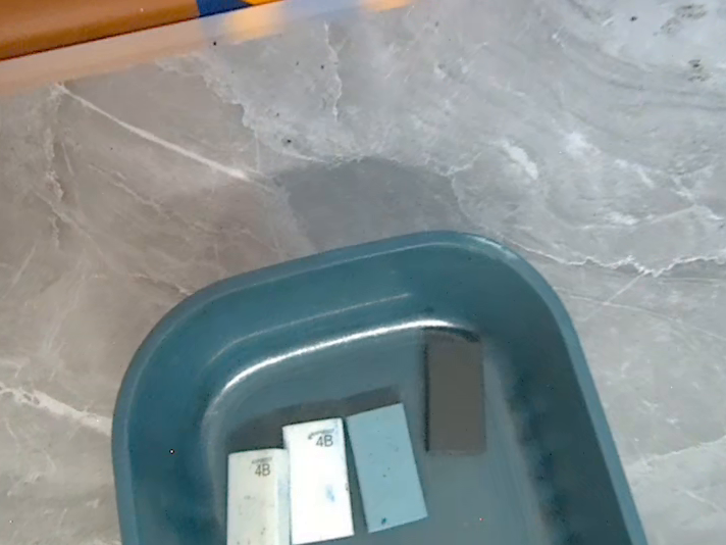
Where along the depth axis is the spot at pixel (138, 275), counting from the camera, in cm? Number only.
32.2
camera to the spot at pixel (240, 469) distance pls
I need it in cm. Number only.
28.0
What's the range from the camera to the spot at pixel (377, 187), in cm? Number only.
33.5
